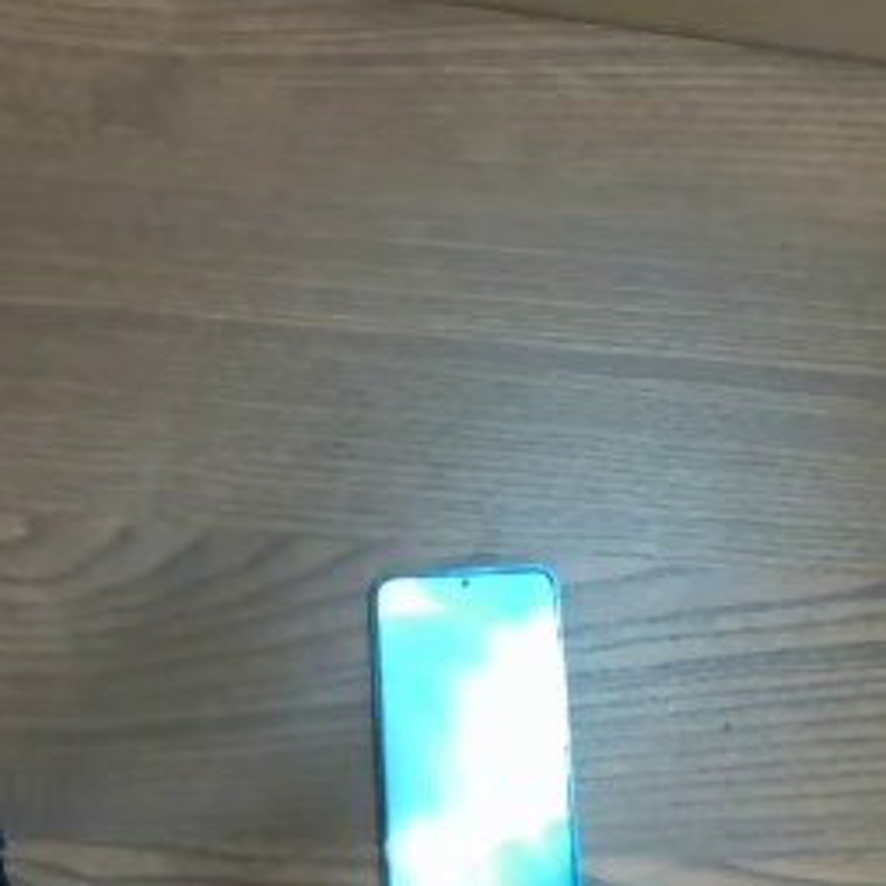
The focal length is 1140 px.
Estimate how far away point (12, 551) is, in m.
0.450
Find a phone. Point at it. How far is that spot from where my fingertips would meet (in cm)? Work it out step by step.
Where the fingertips would meet: at (549, 857), depth: about 9.5 cm
Phone: at (467, 625), depth: about 46.4 cm
Ahead = object depth - fingertip depth = 46.4 - 9.5 = 36.9 cm
Right of the fingertips: about -3.7 cm
Down from the fingertips: about 3.6 cm
Total distance = sqrt(ahead^2 + right^2 + down^2) = sqrt(36.9^2 + (-3.7)^2 + 3.6^2) = 37.3 cm
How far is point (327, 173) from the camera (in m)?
0.507
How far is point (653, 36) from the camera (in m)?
0.550
